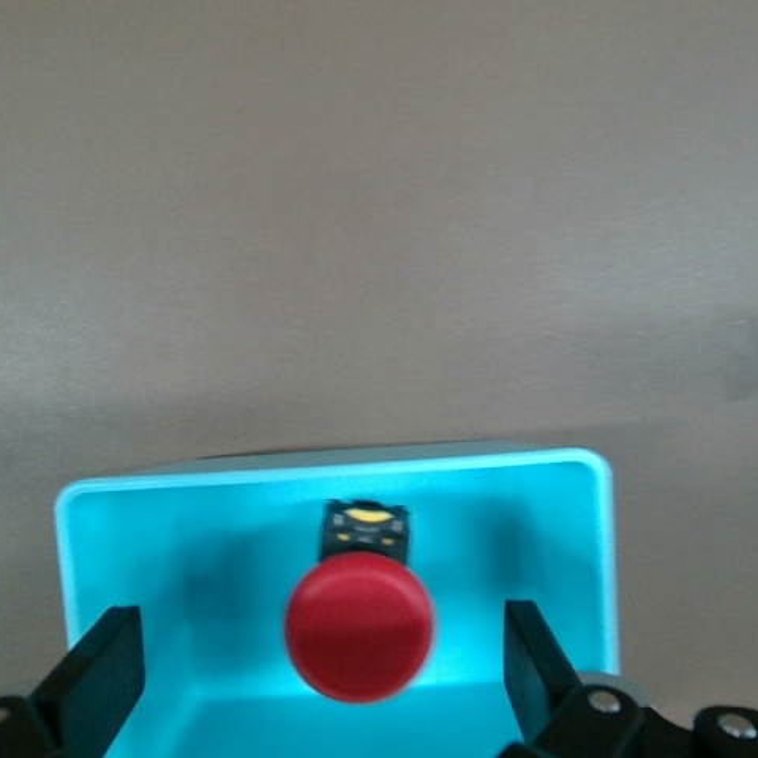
The range from the camera to the red button is six inches.
